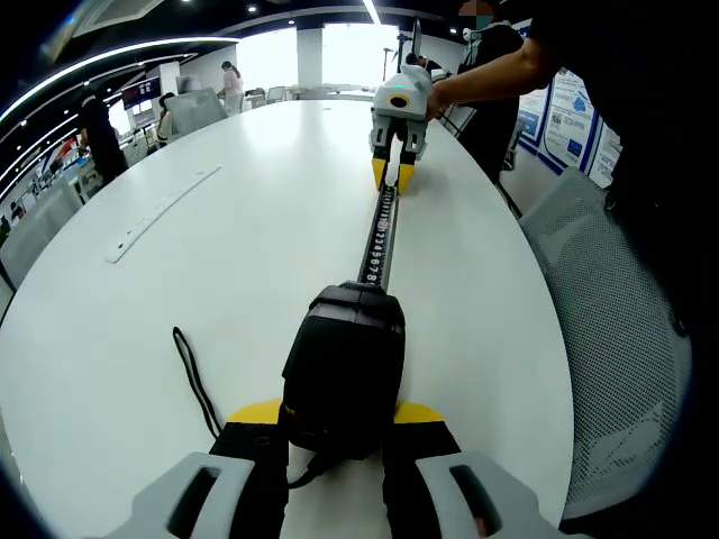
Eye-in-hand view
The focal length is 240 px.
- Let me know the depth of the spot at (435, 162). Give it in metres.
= 0.454
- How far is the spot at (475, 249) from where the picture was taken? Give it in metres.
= 0.257
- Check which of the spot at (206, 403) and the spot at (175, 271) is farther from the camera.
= spot at (175, 271)
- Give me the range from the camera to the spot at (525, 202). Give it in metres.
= 1.578
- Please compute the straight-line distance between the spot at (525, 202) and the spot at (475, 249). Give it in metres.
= 2.056
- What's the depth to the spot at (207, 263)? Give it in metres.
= 0.223
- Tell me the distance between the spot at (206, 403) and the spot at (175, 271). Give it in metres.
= 0.157
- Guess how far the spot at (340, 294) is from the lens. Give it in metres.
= 0.096
